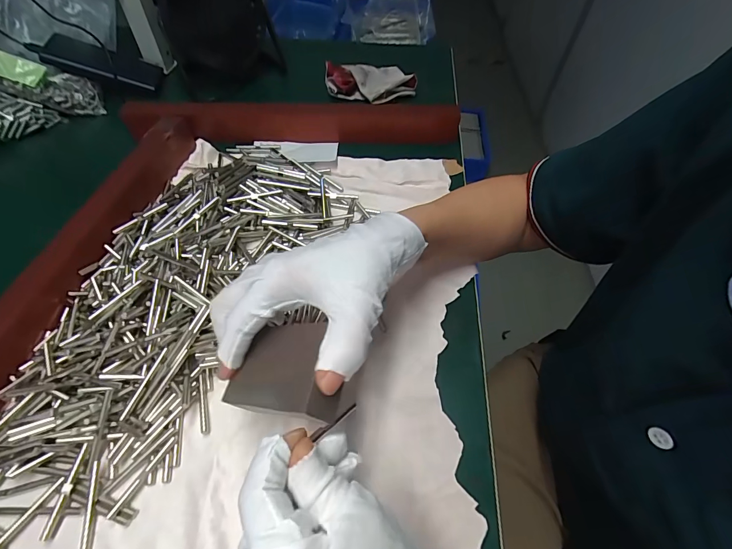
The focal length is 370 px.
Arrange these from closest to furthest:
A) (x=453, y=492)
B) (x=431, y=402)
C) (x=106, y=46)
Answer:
(x=453, y=492) < (x=431, y=402) < (x=106, y=46)

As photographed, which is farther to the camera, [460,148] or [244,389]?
[460,148]

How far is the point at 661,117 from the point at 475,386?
21.7 cm

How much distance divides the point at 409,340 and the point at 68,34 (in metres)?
0.603

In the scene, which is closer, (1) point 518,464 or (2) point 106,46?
(1) point 518,464

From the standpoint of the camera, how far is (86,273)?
12.35 inches

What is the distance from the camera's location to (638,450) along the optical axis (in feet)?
0.618

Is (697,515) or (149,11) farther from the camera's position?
(149,11)

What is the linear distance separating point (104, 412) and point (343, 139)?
36.4cm

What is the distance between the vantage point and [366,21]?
1.221 m

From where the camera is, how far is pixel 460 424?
266 millimetres

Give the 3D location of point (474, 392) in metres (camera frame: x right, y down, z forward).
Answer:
(0.082, 0.090, 0.280)

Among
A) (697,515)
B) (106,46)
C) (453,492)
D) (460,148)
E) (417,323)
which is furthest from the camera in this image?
(106,46)

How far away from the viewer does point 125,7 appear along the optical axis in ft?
1.582

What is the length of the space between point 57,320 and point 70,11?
0.449m

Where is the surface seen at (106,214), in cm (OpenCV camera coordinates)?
(-23.5, -5.4, 33.4)

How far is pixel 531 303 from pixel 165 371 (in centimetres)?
110.1

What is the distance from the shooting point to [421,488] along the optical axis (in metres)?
0.241

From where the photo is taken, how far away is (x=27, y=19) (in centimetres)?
46.8

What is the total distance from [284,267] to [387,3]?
1.336 metres

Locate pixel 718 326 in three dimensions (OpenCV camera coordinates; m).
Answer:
(0.150, 0.022, 0.157)

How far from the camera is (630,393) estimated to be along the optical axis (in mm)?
192

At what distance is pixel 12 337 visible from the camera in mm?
287
